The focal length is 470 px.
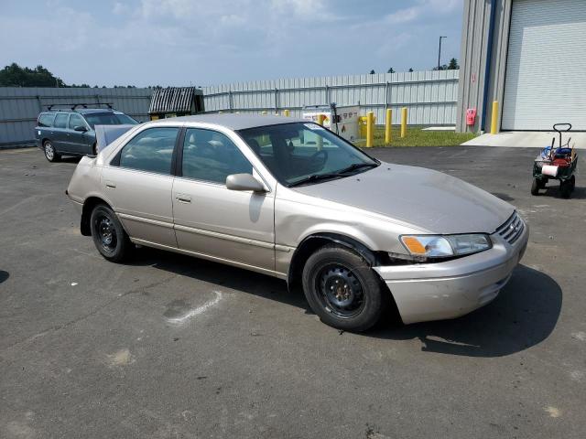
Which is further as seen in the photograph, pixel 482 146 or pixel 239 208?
pixel 482 146

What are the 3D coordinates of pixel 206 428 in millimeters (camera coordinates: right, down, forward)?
(-483, 1169, 2629)

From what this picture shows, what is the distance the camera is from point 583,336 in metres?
3.42

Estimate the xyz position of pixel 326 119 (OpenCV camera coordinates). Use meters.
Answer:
(1.05, -3.15, 14.77)

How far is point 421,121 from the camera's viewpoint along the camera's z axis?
2452 centimetres

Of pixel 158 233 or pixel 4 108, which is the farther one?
pixel 4 108

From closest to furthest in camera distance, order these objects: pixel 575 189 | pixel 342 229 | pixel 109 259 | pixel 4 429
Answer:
1. pixel 4 429
2. pixel 342 229
3. pixel 109 259
4. pixel 575 189

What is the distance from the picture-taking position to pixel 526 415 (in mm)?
2629

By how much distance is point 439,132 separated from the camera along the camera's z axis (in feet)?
67.1

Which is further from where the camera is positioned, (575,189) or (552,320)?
(575,189)

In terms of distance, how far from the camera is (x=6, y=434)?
8.62 ft

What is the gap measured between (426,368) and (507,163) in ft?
32.3

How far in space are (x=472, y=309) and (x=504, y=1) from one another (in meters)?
18.0

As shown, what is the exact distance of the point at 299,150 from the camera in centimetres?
442

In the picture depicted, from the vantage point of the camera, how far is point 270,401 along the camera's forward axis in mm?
2844

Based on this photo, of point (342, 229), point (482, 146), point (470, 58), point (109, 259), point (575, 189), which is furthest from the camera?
point (470, 58)

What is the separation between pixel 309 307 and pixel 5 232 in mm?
5222

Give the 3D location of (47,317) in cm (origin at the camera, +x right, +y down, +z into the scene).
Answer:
(-212, 85, 406)

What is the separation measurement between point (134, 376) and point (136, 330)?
0.68 metres

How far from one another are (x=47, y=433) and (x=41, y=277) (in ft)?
9.09

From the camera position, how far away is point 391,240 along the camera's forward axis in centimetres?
322

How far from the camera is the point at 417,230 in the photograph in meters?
3.19

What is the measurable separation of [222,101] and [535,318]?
89.5 ft
